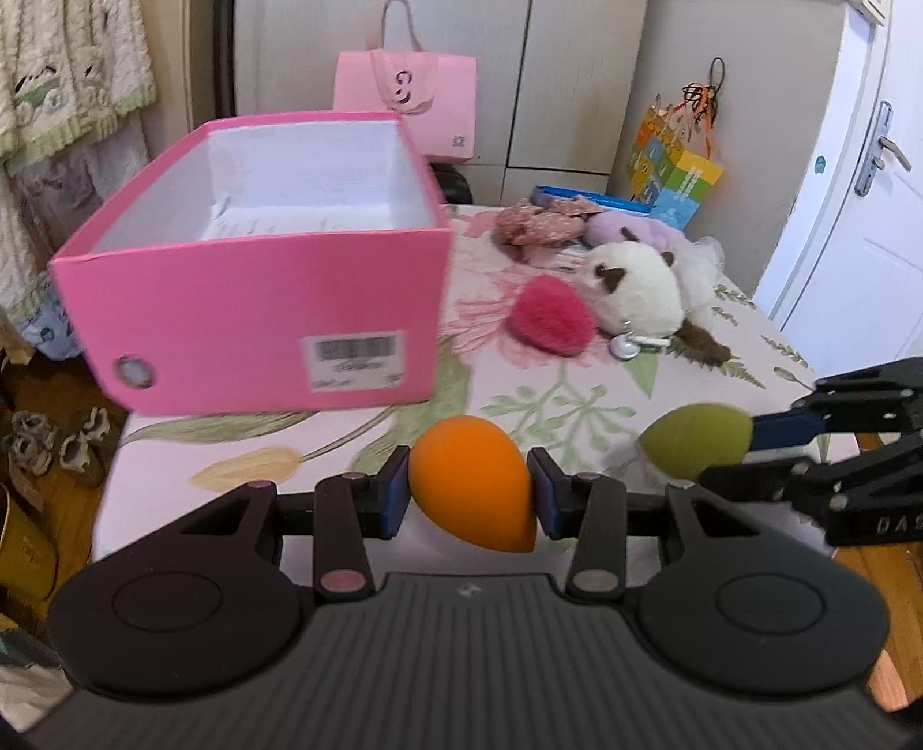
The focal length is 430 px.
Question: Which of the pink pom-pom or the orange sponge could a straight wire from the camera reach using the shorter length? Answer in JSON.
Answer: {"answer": "the orange sponge"}

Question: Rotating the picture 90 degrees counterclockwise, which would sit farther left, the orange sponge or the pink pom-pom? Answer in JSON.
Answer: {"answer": "the pink pom-pom"}

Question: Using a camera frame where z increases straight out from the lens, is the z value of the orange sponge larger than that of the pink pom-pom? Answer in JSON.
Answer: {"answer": "no"}

